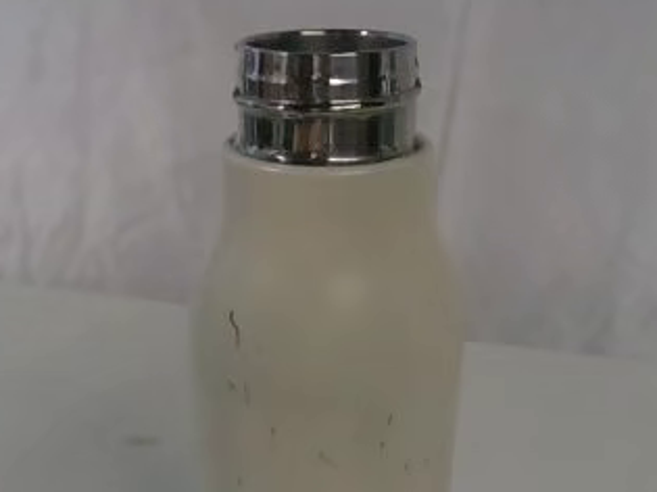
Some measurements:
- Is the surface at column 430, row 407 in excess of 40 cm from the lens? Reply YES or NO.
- NO
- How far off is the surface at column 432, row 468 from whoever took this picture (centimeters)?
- Somewhere near 19.1 cm.
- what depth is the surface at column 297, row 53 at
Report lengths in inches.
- 6.5 in from the camera.
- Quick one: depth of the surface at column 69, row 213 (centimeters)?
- It's roughly 65.2 cm from the lens.
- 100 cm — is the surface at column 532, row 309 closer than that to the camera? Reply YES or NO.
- YES
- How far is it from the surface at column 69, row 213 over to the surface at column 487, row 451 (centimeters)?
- 39.3 cm
